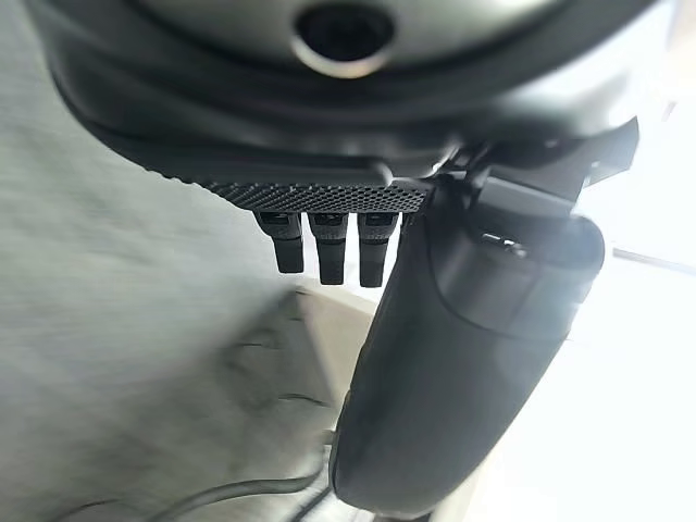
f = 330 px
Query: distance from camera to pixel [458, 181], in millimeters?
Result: ~60 millimeters
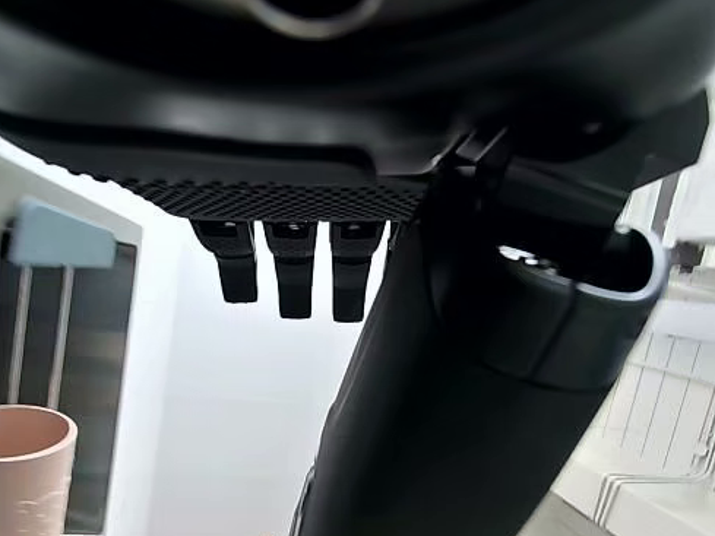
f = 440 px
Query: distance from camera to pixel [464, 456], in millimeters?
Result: ~67 millimeters
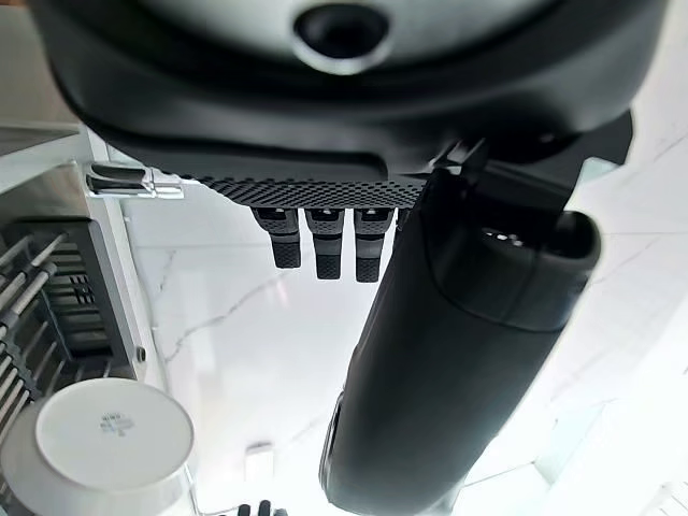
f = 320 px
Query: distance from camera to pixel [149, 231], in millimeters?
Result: ~525 millimeters
